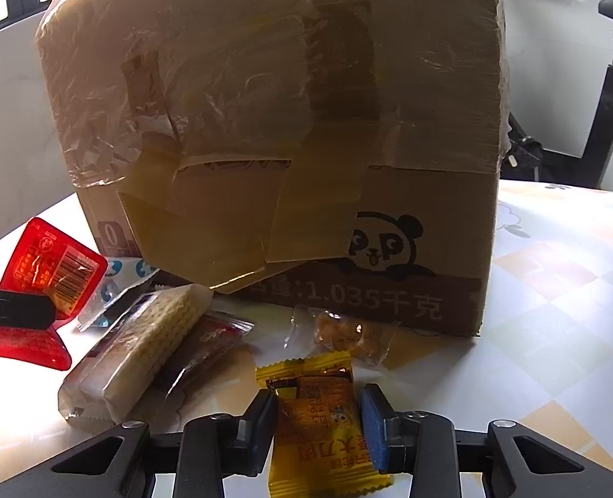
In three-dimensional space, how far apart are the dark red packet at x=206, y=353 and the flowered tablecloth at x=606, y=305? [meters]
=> 0.23 m
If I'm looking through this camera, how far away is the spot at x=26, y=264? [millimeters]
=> 188 mm
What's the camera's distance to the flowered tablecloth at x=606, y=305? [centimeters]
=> 19 cm
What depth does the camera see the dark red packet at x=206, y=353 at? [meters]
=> 0.20 m
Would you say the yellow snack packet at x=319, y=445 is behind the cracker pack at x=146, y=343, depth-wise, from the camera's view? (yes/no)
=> no
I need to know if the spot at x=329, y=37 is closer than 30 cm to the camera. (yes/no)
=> yes
